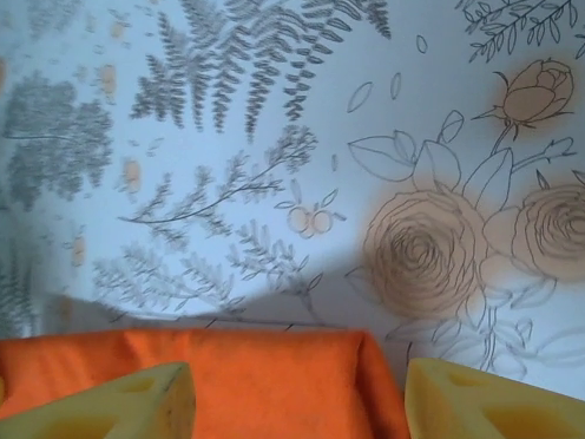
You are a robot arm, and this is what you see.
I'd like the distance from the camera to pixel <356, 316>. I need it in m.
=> roughly 0.159 metres
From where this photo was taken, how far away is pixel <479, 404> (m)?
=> roughly 0.071 metres
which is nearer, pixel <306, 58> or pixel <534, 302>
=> pixel <534, 302>
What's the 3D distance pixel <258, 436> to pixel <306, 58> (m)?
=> roughly 0.137 metres
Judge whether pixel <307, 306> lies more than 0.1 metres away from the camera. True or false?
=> true
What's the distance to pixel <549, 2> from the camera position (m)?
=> roughly 0.127 metres
